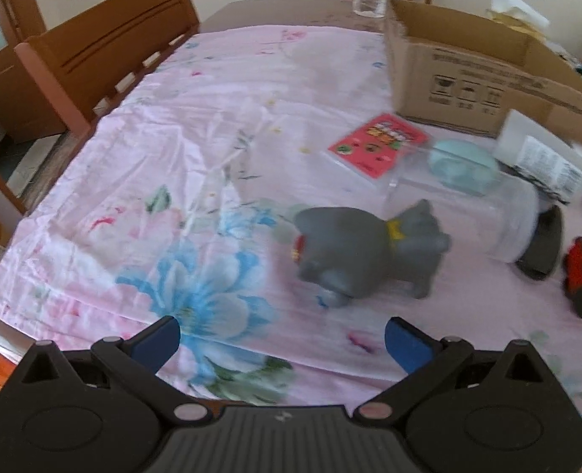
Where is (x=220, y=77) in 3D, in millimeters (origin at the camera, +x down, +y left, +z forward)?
(-180, 78, 317)

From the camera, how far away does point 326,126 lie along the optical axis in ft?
0.825

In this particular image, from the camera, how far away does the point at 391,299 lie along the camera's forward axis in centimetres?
16.3

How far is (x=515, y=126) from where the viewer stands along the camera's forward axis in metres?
0.173

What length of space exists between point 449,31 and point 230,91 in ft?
1.122

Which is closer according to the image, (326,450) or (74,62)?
(326,450)

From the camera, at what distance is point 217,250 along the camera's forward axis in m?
0.186

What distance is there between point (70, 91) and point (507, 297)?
0.510 metres

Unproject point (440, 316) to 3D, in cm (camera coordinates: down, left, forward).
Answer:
(4.3, -8.2, 15.5)

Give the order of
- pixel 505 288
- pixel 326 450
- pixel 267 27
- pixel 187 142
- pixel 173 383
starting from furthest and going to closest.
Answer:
pixel 267 27 > pixel 187 142 > pixel 505 288 > pixel 173 383 > pixel 326 450

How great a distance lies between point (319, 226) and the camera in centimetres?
14.8

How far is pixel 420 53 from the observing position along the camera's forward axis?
201mm

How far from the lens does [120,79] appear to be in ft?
1.358

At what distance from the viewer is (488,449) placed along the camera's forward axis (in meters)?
0.040

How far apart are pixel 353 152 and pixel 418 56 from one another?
10.0 cm

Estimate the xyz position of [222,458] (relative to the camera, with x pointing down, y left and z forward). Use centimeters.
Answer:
(3.9, 1.2, 4.4)

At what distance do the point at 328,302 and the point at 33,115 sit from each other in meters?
2.406

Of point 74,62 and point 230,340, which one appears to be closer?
point 230,340

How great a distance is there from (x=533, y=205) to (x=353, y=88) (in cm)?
21.5

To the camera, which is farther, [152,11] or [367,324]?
[152,11]

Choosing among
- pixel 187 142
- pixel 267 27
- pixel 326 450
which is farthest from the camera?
pixel 267 27

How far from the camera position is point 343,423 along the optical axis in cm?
5.4

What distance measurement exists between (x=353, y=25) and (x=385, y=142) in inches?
13.86
